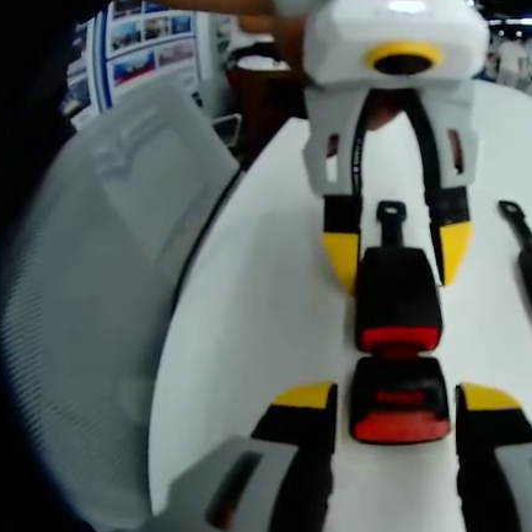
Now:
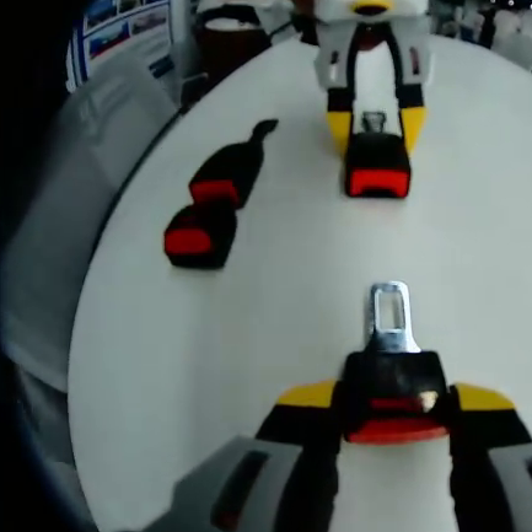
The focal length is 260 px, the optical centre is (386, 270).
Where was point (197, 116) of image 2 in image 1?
[268, 173]
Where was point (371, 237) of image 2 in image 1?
out of view
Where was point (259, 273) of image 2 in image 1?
hidden
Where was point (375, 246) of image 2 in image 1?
out of view
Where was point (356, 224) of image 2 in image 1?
out of view
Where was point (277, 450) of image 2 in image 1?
on the gripper
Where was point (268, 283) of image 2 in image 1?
hidden
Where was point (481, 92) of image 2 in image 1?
out of view
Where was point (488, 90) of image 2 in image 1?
out of view
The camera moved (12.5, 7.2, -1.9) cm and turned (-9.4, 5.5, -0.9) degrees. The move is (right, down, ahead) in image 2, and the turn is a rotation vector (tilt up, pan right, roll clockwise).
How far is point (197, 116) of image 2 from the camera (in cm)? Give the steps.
Match in image 1: (268, 173)
Lens distortion: too large to triangulate
Estimated depth ≈ 27.7 cm
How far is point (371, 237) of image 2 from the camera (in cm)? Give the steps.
Match in image 1: out of view, so can't triangulate
Estimated depth ≈ 18.2 cm
